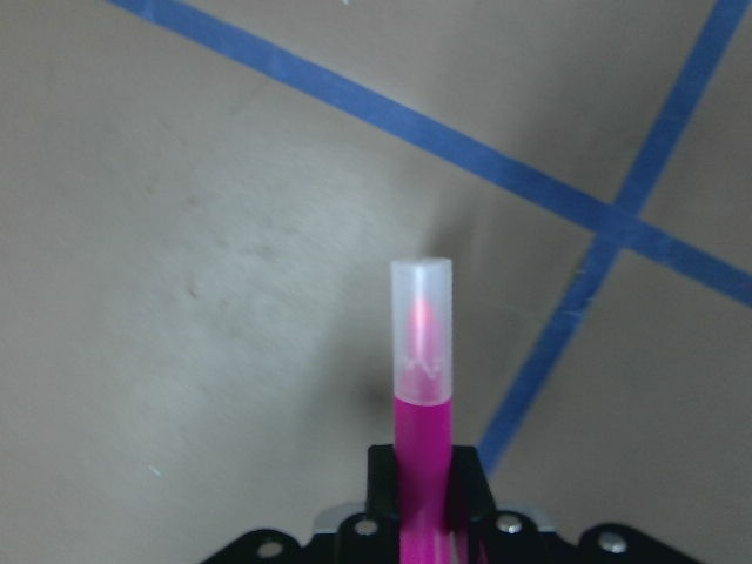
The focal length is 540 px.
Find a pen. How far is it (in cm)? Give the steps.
Pixel: (421, 282)
Edge pixels: (395, 411), (450, 411)
Apparent size = 450 - 395 = 55 px
Actual size ≈ 1.4 cm
Depth = focal length · actual size / apparent size = 540 · 1.4 / 55 = 13.7 cm
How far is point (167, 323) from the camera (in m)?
0.192
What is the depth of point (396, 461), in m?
0.147
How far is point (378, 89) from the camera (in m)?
0.178
